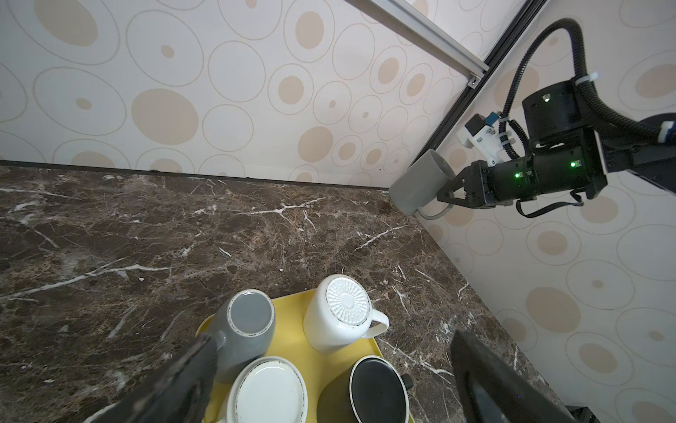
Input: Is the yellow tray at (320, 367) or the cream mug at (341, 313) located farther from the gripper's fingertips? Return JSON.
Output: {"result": "yellow tray"}
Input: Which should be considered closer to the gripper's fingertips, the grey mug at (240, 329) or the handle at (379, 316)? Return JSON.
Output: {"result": "grey mug"}
